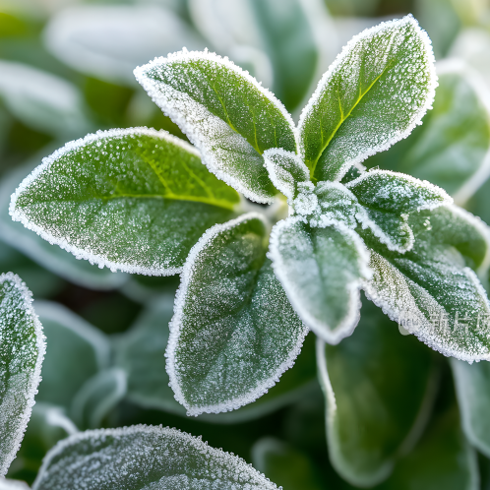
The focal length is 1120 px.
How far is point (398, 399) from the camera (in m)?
0.267
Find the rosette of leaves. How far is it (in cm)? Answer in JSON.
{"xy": [282, 237], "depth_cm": 21.5}
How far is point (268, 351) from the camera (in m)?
0.221
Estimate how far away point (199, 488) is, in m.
0.224
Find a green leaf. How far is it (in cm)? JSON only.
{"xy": [124, 201], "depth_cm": 22.8}
